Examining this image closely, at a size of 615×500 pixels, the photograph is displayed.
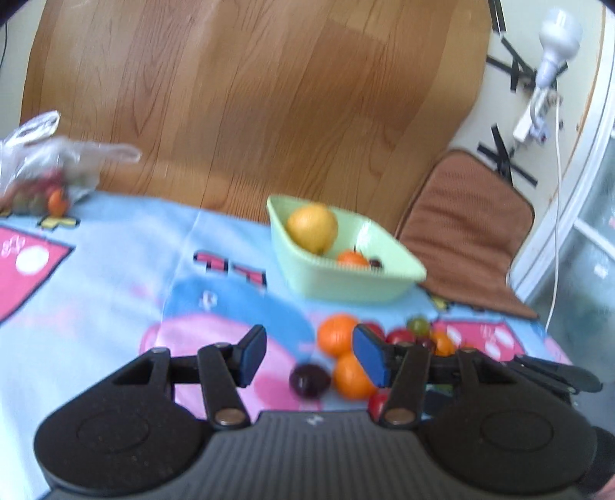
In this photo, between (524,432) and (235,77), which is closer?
(524,432)

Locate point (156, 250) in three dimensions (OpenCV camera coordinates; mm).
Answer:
(-159, -14, 257)

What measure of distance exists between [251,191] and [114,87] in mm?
281

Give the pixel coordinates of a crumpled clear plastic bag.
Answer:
(46, 162)

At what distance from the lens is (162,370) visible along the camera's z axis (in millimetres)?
76

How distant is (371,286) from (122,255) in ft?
0.815

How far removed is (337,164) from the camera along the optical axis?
1.391ft

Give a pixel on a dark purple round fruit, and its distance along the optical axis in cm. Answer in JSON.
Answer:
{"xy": [309, 381], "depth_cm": 17.5}

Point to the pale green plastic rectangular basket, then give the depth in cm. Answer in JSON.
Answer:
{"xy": [346, 285], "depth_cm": 27.5}

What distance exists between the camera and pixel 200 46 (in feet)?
0.911

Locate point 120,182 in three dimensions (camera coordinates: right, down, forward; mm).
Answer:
(-273, -115, 325)

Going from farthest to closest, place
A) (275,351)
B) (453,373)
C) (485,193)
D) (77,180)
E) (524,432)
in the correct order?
(485,193)
(77,180)
(275,351)
(453,373)
(524,432)

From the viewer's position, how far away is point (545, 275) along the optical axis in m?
0.558

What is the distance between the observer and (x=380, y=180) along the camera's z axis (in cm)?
45.1

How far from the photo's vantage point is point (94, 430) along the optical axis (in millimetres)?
41

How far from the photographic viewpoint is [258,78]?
0.320 m

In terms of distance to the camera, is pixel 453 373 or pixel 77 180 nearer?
pixel 453 373

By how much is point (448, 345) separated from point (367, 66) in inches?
14.38

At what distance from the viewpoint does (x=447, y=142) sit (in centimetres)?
41.4

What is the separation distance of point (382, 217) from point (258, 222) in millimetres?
219

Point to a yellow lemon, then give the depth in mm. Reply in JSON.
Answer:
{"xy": [312, 228], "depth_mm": 317}
